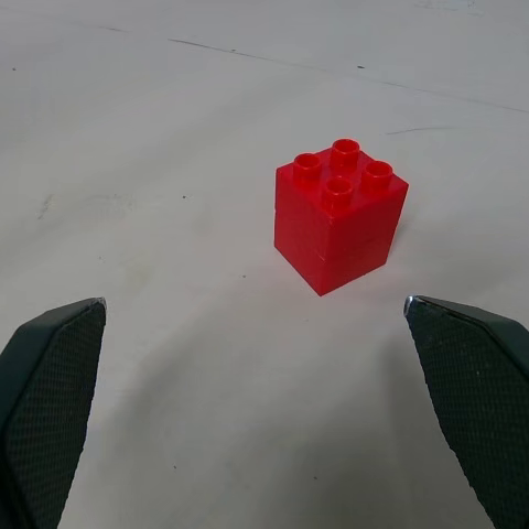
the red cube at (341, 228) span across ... 48mm
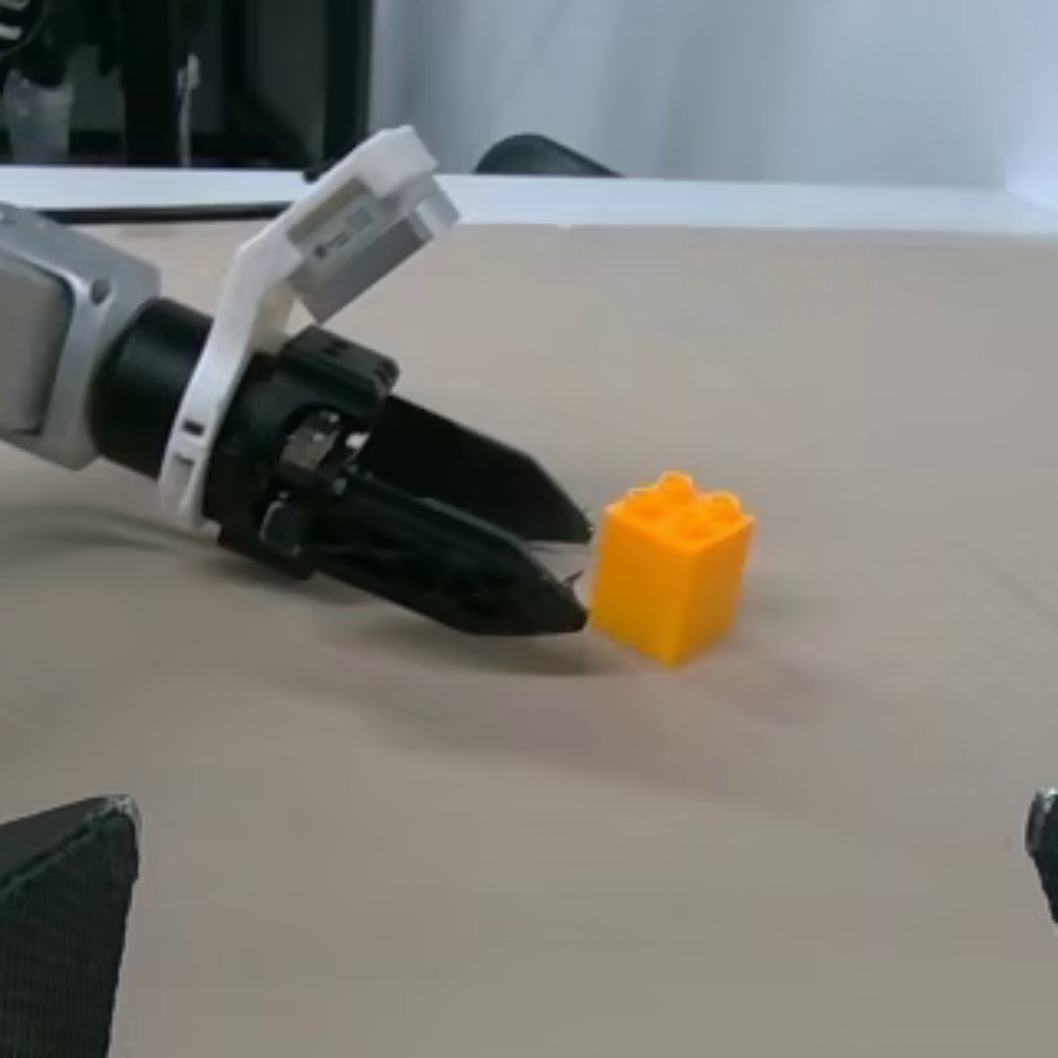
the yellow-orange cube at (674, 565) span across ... 45mm
